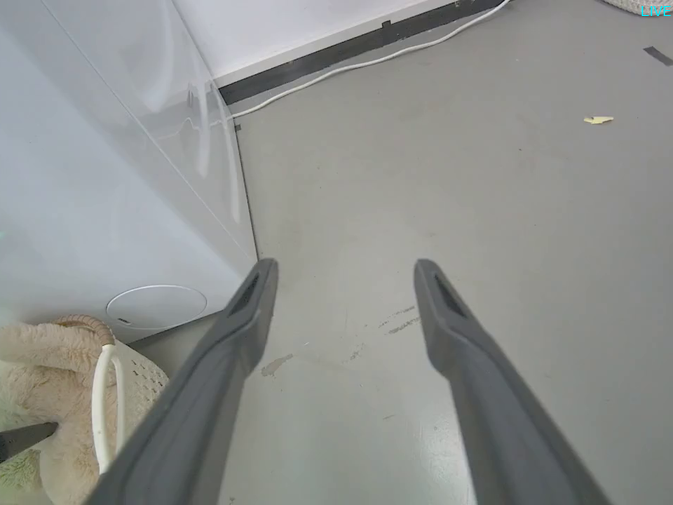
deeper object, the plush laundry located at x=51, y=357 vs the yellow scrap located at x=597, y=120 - the yellow scrap
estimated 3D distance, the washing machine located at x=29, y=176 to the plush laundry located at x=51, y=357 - 0.193 m
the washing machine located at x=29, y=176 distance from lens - 0.241 m
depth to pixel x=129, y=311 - 0.412 m
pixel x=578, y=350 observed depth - 0.389 m
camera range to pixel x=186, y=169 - 0.366 m
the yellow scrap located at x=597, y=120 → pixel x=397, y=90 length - 0.355 m
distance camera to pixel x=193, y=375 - 0.069 m
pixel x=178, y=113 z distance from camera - 0.405 m
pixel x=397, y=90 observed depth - 0.688 m
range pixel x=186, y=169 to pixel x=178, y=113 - 0.091 m
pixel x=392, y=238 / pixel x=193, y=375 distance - 0.466 m
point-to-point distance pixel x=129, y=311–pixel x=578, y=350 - 0.530 m
